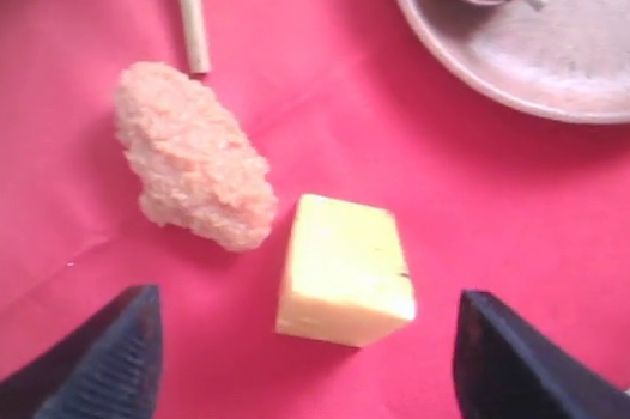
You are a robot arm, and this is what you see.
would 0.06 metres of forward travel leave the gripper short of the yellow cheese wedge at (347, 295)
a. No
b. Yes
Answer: a
